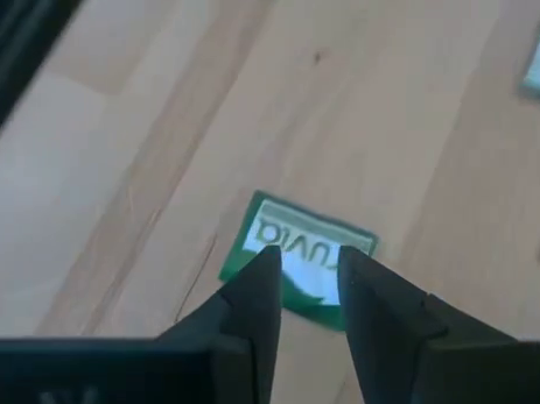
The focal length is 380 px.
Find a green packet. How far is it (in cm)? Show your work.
Position in the image: (310, 234)
Edges: (283, 296), (316, 213)
Apparent size = √((316 - 283)² + (296 - 213)²) = 89 px
Physical size ≈ 3.6 cm
Depth = focal length × physical size / apparent size = 380 × 3.6 / 89 = 15.4 cm
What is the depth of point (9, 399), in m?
0.036
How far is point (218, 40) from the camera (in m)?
0.175
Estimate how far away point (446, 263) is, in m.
0.144
